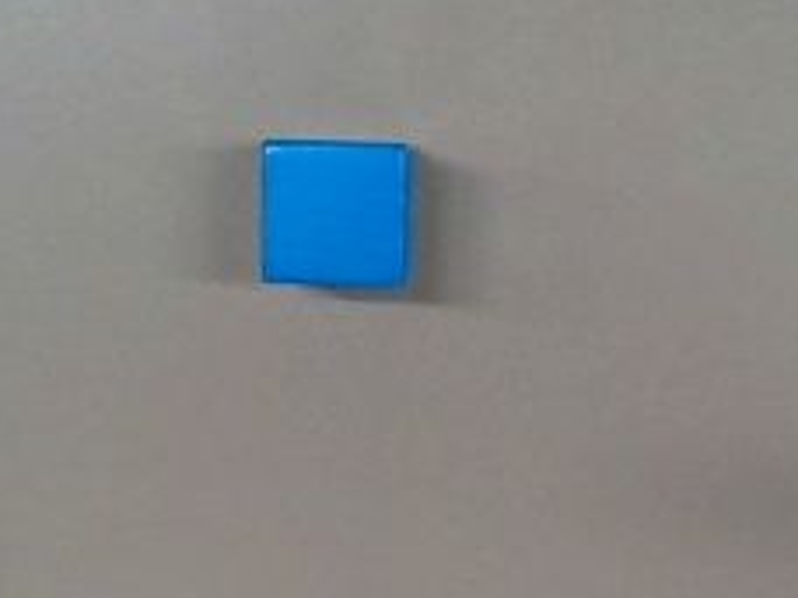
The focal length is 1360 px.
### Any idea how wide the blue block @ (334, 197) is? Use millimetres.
~49 millimeters

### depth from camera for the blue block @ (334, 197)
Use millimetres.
~464 millimeters

